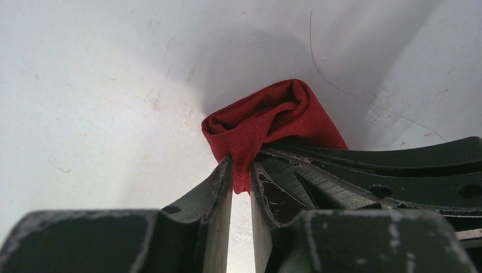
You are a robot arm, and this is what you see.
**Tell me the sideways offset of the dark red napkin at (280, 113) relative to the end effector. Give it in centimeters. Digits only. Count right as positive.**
2.4

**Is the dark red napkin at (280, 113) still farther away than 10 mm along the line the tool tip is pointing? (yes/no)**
Yes.

